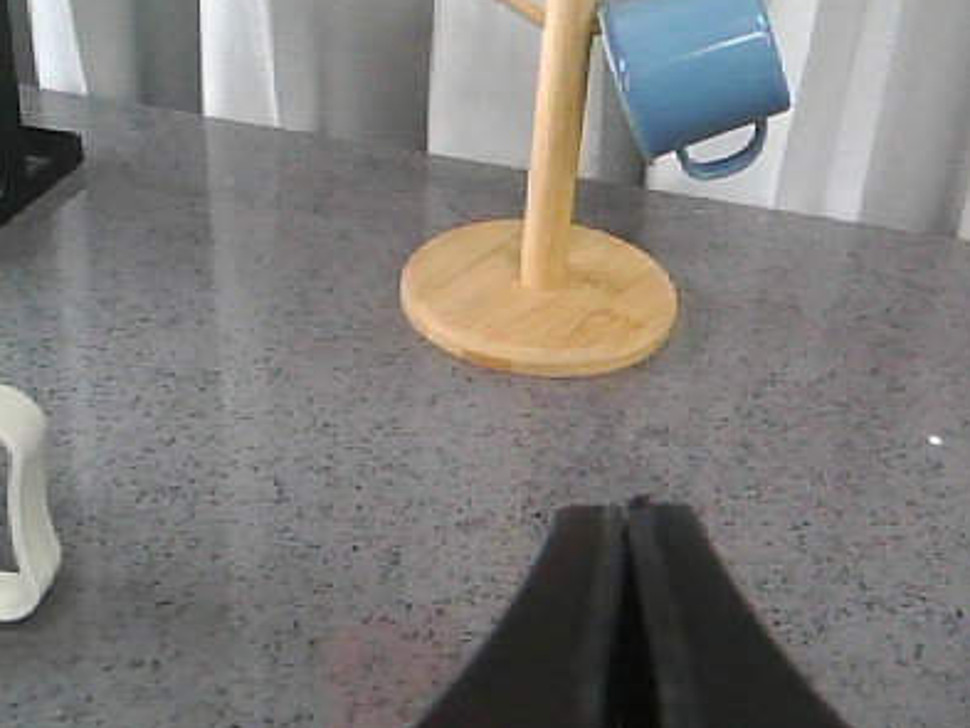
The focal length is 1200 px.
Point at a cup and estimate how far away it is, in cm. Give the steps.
Pixel: (692, 45)
Edge pixels: (622, 101), (779, 57)
Span in the image = √((779 − 622)² + (101 − 57)²) = 163 px
Real span ≈ 6.8 cm
Distance = focal length × real span ÷ span in the image = 1200 × 6.8 ÷ 163 = 50.1 cm
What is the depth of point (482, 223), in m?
0.614
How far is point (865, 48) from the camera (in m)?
0.654
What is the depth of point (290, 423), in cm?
47.5
